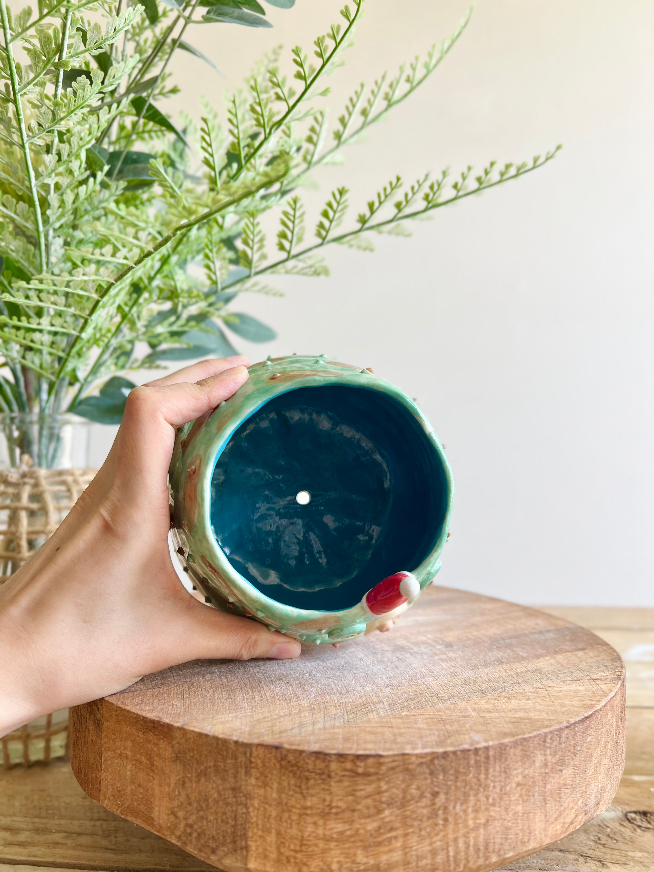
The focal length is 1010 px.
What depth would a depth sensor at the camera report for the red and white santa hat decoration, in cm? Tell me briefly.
I'd estimate 37.7cm.
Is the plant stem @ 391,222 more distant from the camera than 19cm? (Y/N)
Y
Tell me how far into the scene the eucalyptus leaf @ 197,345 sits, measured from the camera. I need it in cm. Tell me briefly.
Roughly 51.5cm.
